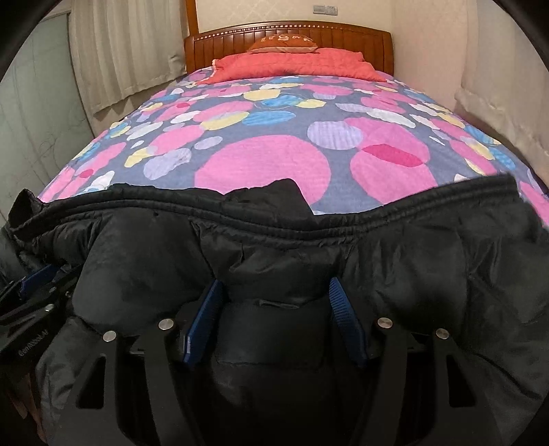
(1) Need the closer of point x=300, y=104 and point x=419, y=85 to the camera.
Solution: Point x=300, y=104
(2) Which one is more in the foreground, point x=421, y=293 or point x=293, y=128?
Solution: Point x=421, y=293
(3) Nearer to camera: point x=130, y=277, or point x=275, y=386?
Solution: Point x=275, y=386
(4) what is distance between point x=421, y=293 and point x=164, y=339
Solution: 12.7 cm
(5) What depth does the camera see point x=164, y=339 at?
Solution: 6.0 cm
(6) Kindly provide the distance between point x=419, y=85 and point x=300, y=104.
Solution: 94.4 cm
